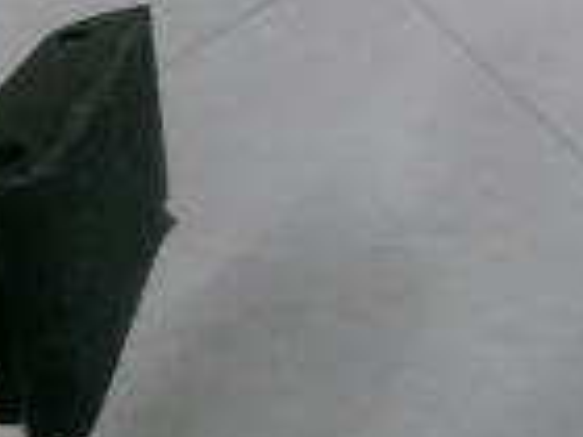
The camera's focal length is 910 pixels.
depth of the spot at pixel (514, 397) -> 12.5cm
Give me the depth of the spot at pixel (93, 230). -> 8.9cm
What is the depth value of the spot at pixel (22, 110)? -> 8.6cm
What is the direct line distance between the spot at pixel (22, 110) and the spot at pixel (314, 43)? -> 7.1cm
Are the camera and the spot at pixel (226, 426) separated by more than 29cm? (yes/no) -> no
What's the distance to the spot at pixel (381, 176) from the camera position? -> 13.9cm
